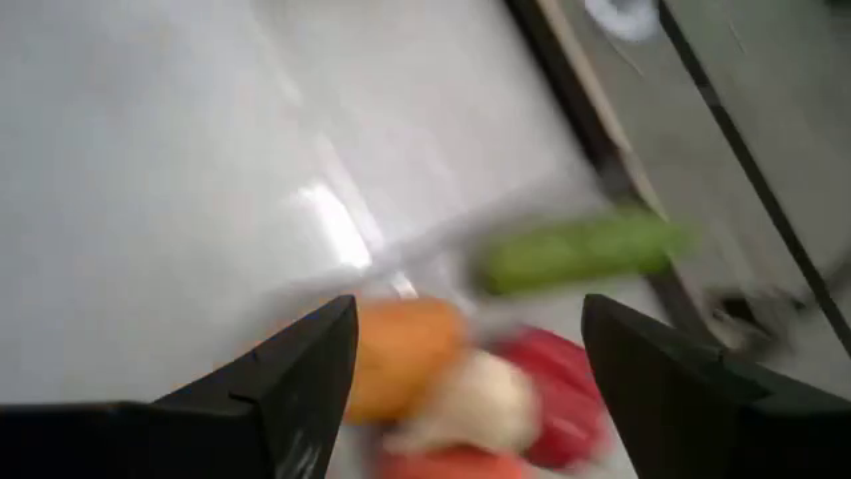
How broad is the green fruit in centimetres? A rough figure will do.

4 centimeters.

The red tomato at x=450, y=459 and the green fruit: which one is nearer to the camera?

The red tomato.

